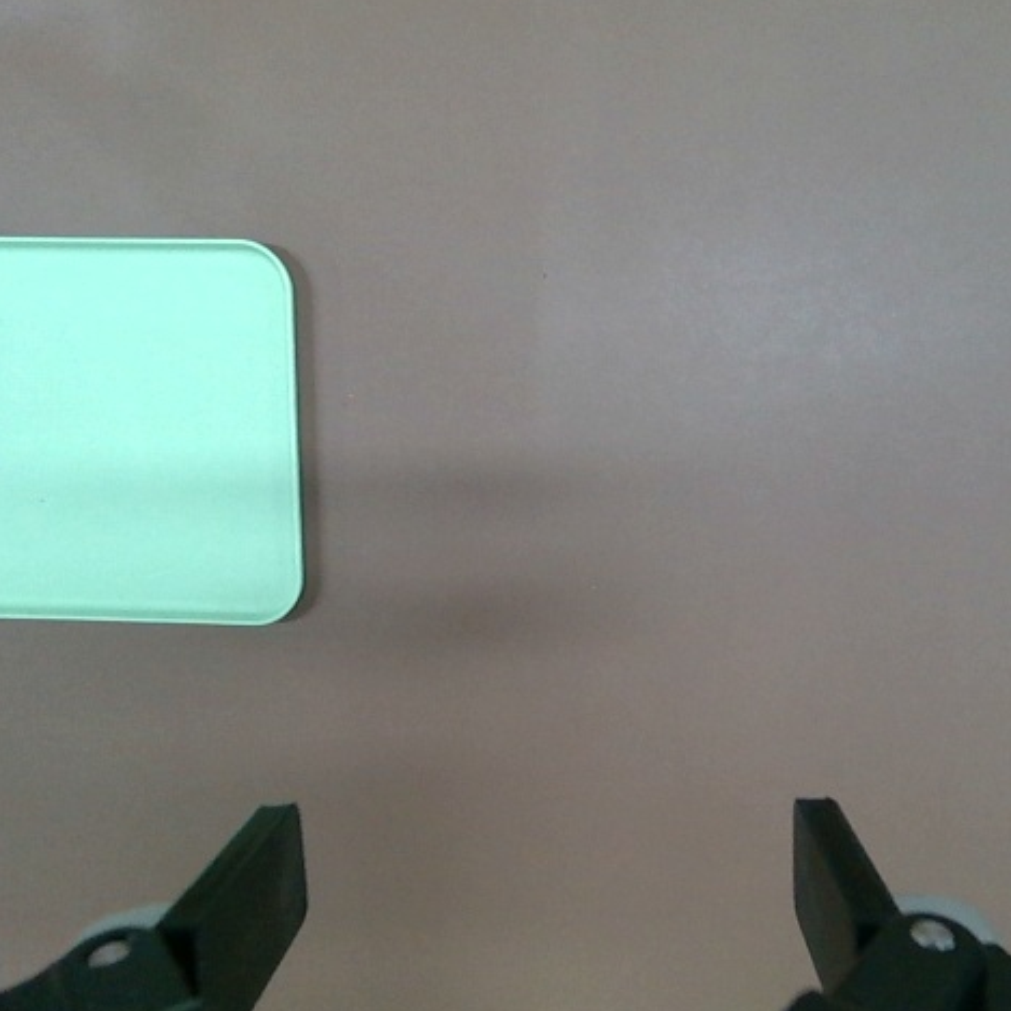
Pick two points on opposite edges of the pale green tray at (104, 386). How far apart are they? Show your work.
True size ≈ 26.5 cm
Opposite edges: (105, 240), (105, 617)
Size in pixels = 617 - 240 = 377 px
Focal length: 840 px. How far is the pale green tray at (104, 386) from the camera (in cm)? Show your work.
Distance from the camera = focal length · true size / size in pixels = 840 · 26.5 / 377 = 59.0 cm
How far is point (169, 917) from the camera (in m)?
0.115
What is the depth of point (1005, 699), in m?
0.589
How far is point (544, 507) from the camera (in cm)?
58.2
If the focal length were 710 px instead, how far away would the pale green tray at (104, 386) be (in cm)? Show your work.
Distance from the camera = focal length · true size / size in pixels = 710 · 26.5 / 377 = 49.9 cm
